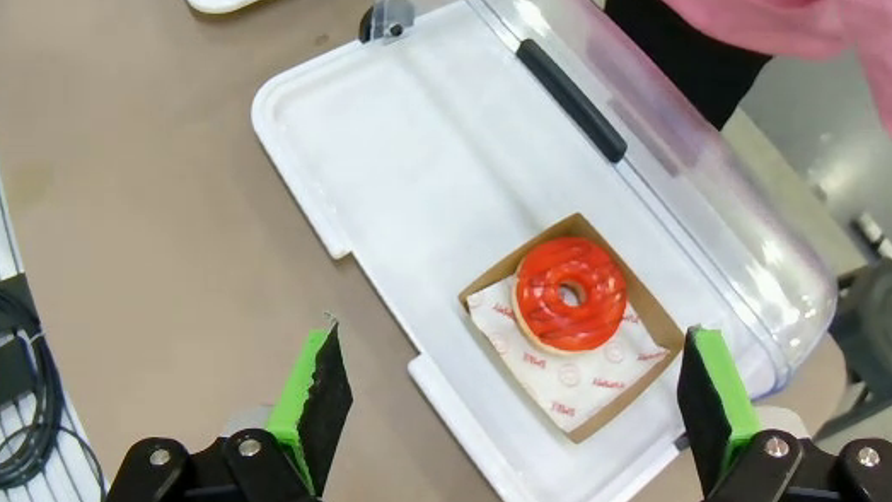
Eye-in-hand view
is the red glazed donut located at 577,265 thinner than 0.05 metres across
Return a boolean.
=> False
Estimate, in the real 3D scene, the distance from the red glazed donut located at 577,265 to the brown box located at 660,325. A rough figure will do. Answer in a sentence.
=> It comes to 0.09 metres.
